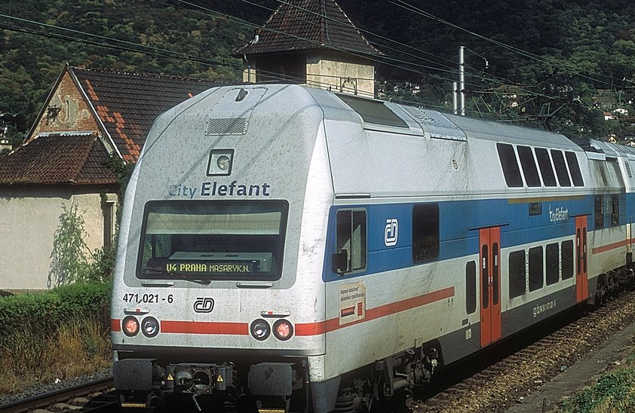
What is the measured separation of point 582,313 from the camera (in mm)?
22182

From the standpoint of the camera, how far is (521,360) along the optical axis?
16.4 m

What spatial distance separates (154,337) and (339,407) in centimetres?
210

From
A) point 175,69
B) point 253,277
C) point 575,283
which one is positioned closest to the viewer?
point 253,277

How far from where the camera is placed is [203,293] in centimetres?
978

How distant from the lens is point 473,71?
217 feet

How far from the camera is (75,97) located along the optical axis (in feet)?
96.8

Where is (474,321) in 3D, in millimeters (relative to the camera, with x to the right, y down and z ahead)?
(2284, 1671, 13686)

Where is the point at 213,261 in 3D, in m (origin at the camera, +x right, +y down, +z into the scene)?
(-1.07, 0.57, 9.87)

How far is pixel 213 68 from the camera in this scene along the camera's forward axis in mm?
70691

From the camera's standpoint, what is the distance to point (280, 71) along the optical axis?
4827 centimetres

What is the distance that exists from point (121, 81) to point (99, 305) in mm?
14115

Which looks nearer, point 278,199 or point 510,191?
point 278,199

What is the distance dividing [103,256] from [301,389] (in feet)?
49.5

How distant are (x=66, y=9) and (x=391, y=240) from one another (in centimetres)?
7378

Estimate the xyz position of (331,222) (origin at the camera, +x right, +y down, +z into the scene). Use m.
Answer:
(0.15, 0.17, 9.83)

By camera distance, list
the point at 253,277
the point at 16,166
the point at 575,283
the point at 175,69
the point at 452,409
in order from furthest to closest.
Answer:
the point at 175,69 > the point at 16,166 > the point at 575,283 > the point at 452,409 > the point at 253,277

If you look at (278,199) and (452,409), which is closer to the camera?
(278,199)

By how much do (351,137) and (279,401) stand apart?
302 centimetres

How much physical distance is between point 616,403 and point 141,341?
5478mm

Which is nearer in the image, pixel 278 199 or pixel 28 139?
pixel 278 199

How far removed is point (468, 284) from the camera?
13.4 meters

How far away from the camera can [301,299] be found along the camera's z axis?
9.42 meters
